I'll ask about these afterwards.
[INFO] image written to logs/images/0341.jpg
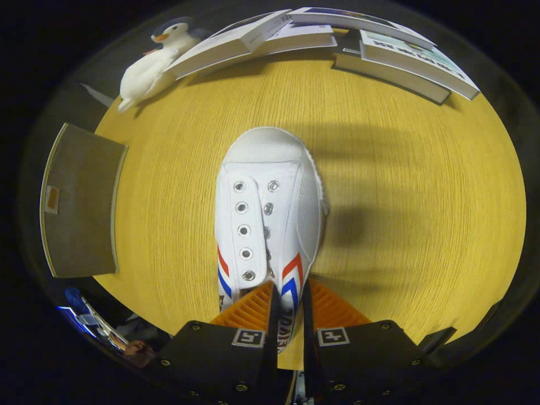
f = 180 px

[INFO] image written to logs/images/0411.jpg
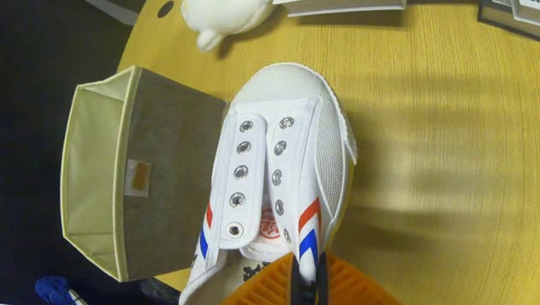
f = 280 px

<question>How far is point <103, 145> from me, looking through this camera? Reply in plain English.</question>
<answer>As far as I can tell, point <103, 145> is 16.4 in from the camera.</answer>
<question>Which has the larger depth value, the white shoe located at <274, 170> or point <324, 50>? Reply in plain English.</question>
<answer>Of the white shoe located at <274, 170> and point <324, 50>, the more distant from the viewpoint is point <324, 50>.</answer>
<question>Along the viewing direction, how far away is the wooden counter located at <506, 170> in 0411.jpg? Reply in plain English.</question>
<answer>The distance from the camera to the wooden counter located at <506, 170> in 0411.jpg comes out to 8.8 in.</answer>
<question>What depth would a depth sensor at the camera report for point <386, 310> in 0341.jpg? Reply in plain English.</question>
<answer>As far as I can tell, point <386, 310> in 0341.jpg is 5.2 in from the camera.</answer>
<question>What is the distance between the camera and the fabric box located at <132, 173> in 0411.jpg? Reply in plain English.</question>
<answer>The distance from the camera to the fabric box located at <132, 173> in 0411.jpg is 10.7 in.</answer>
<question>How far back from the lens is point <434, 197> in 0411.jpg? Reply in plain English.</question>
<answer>Point <434, 197> in 0411.jpg is at a depth of 10.3 in.</answer>
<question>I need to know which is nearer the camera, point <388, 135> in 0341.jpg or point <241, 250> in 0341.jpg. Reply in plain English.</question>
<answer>For point <388, 135> in 0341.jpg versus point <241, 250> in 0341.jpg, closer to the camera is point <241, 250> in 0341.jpg.</answer>
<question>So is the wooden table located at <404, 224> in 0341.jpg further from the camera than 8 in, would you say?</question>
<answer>no</answer>
